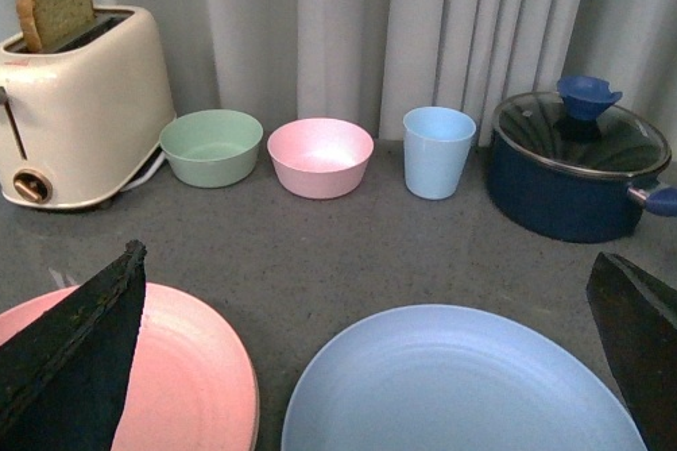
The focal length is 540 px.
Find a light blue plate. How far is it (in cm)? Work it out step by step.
Position in the image: (432, 384)
Opposite edges: (297, 384), (603, 384)
Apparent size = 603 - 297 = 306 px
Physical size ≈ 20.8 cm
Distance from the camera = focal length · physical size / apparent size = 540 · 20.8 / 306 = 36.7 cm
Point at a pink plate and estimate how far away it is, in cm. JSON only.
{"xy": [192, 413], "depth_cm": 35.4}
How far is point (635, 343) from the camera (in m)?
0.087
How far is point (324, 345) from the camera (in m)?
0.419
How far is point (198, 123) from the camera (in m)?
0.654
